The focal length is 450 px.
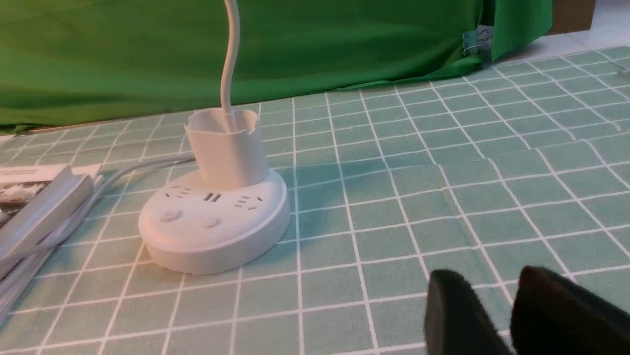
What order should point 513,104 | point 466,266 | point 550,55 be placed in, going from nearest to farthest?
point 466,266 < point 513,104 < point 550,55

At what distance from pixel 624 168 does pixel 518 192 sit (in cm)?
10.3

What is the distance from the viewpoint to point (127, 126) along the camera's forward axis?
2.050 feet

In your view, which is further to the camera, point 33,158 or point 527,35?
point 527,35

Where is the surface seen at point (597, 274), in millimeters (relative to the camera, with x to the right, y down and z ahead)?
(198, 64, 313)

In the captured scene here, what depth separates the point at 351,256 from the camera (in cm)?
36.0

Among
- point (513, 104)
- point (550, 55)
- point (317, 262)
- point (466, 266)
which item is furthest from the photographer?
point (550, 55)

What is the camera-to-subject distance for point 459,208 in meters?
0.390

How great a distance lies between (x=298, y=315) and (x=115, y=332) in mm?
135

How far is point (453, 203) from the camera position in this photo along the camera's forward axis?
39.8cm

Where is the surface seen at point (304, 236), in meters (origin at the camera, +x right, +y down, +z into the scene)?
(-0.009, 0.047, 0.387)

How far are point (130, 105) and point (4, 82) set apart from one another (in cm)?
17.2

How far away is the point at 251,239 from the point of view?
1.180ft

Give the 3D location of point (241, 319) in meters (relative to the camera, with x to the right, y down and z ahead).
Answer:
(-0.052, 0.099, 0.322)

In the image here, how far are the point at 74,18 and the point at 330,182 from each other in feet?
1.369

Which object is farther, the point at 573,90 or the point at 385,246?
the point at 573,90

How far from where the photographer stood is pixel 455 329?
0.089 meters

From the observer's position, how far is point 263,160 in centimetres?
40.9

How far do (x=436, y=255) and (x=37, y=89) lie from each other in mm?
586

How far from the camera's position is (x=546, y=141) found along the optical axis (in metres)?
0.458

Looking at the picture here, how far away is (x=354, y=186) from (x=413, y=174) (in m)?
0.060

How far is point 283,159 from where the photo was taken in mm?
499

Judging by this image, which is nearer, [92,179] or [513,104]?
[92,179]
